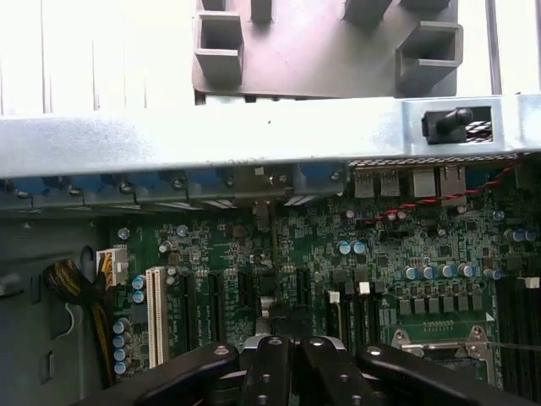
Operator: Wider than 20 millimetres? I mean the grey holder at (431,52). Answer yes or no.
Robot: Yes.
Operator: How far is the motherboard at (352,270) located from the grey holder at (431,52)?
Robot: Around 169 millimetres.
